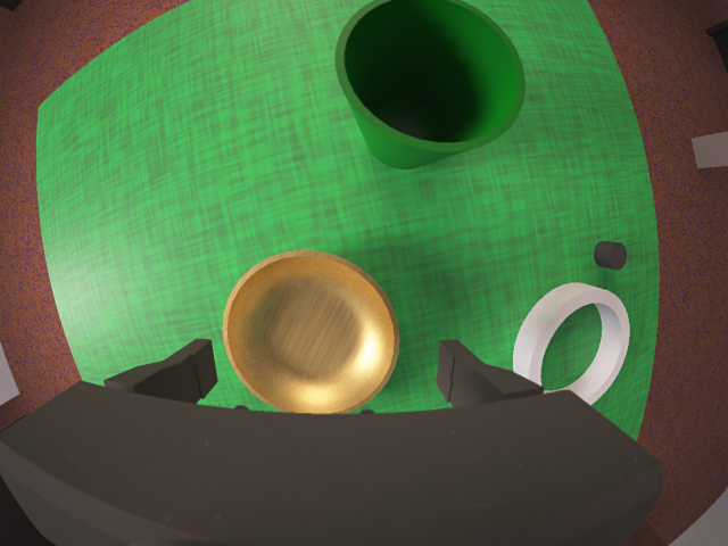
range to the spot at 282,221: 17.8 cm
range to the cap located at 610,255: 16.4 cm
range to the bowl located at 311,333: 18.4 cm
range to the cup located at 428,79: 13.7 cm
